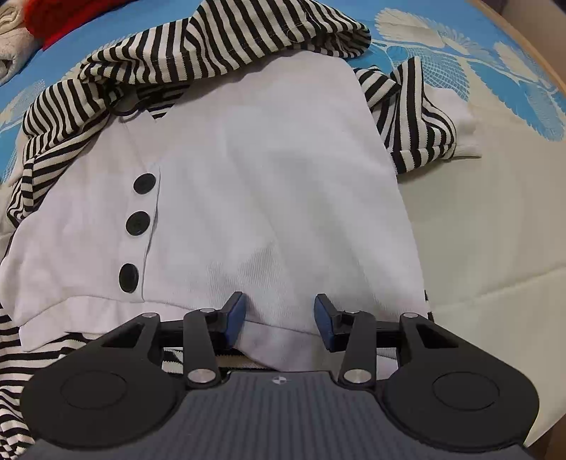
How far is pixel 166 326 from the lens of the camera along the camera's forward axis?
85 millimetres

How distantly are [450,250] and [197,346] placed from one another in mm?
199

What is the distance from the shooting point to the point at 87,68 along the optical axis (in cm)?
17.8

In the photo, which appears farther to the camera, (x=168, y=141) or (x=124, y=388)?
(x=168, y=141)

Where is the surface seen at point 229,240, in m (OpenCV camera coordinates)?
(-0.034, 0.001, 0.169)

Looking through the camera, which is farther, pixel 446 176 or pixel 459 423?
pixel 446 176

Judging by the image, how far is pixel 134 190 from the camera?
0.623ft

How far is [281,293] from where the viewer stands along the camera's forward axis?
15.3cm

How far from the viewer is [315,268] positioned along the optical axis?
154mm

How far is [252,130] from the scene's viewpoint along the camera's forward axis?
0.646 ft

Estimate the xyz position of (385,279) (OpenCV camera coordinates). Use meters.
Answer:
(0.058, 0.023, 0.139)

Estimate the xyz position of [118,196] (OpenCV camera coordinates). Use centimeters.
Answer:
(-14.1, -3.6, 19.4)

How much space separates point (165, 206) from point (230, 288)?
0.084 meters

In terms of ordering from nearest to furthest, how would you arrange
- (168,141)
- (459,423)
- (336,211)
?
(459,423)
(336,211)
(168,141)

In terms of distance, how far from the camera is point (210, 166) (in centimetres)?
19.2

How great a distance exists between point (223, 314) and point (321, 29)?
0.290 meters

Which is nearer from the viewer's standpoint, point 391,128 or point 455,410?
point 455,410

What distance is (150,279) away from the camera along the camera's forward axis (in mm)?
166

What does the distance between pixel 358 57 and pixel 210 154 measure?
0.799 ft

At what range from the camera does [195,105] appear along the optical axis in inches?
8.79

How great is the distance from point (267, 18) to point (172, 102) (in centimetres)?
13.6

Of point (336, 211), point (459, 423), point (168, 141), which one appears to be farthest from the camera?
point (168, 141)

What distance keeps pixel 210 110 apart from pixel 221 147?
2.12 inches
